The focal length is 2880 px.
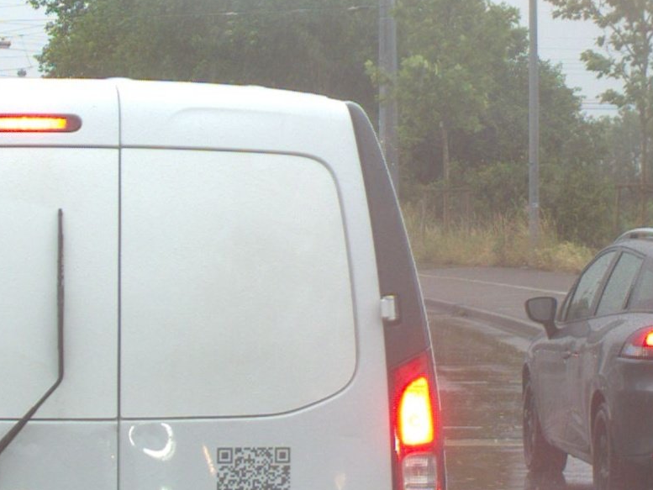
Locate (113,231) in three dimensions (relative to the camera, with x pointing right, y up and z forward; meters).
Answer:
(-0.43, 0.03, 5.79)

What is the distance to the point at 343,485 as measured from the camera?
5.79m

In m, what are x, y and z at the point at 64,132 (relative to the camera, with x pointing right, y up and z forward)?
(-0.53, 0.23, 5.84)

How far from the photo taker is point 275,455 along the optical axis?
5.81m

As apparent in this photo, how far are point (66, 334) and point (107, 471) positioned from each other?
0.93 ft

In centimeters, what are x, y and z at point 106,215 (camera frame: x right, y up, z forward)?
(-44, 6, 580)

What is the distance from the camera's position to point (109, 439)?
575cm

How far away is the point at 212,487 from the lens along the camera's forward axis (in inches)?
228

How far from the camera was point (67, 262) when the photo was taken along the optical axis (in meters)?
5.75

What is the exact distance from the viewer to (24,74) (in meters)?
5.77

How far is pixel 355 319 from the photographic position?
586cm

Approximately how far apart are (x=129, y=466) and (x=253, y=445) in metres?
0.25

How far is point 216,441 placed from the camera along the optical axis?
579 centimetres

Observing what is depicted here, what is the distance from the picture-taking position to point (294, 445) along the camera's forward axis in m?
5.81
